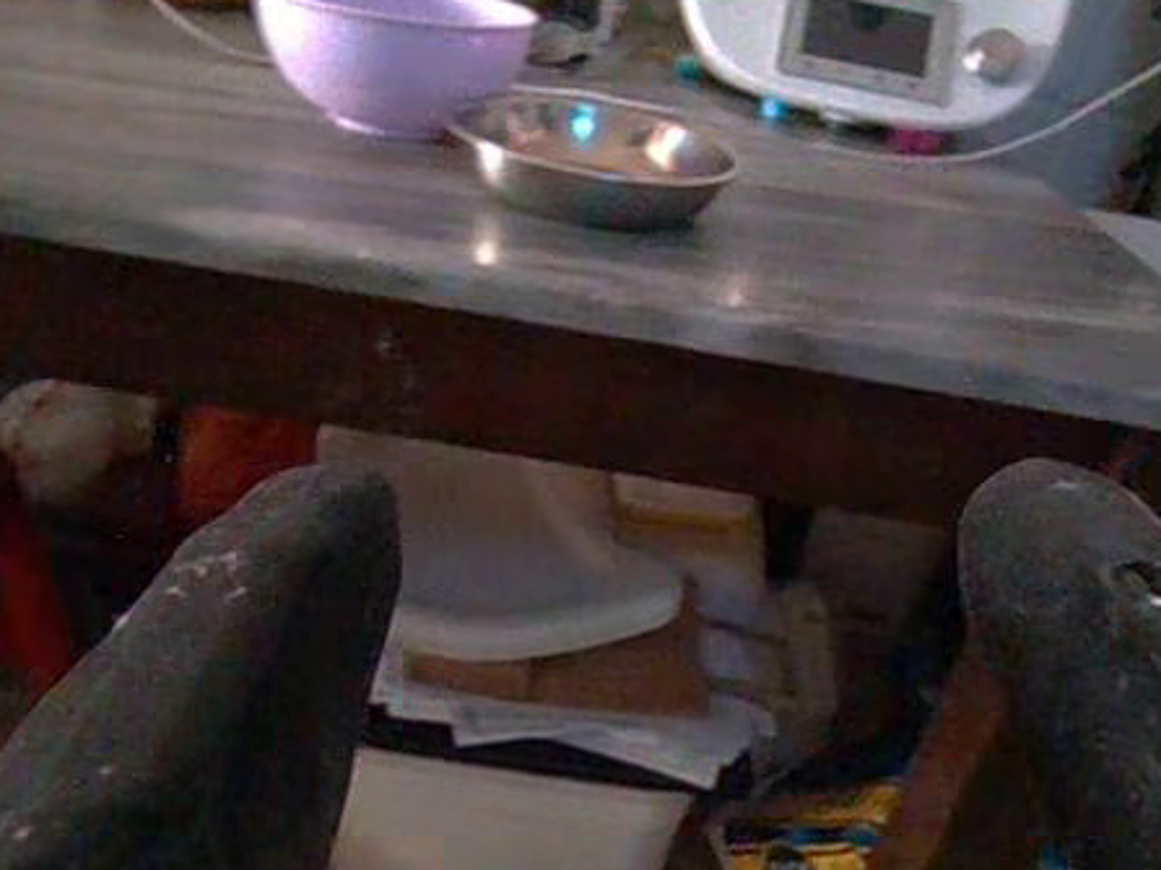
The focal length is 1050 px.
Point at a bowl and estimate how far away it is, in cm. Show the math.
Pixel: (388, 53)
Endpoints: (264, 35), (515, 77)
Apparent size = √((515 - 264)² + (77 - 35)²) = 254 px
Actual size ≈ 12.0 cm
Depth = focal length · actual size / apparent size = 1050 · 12.0 / 254 = 49.6 cm
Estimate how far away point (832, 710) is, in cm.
95.4
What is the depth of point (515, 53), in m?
0.513
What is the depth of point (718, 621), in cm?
89.4
